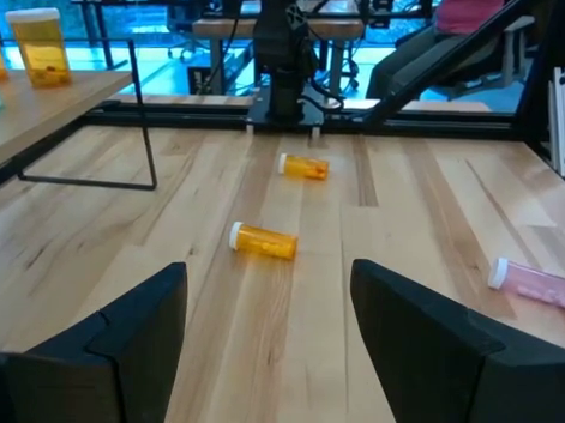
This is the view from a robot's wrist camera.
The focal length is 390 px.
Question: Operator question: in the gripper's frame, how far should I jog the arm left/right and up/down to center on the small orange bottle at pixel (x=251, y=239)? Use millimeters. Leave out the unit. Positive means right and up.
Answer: (6, -98)

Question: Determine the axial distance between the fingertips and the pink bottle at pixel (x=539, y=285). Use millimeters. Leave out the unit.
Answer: 177

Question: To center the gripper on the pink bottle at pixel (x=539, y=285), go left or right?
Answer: right

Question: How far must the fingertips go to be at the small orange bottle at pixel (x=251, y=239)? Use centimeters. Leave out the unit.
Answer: 26.6

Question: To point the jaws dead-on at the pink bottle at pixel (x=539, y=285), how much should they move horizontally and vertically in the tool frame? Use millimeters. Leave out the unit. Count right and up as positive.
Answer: (238, -108)

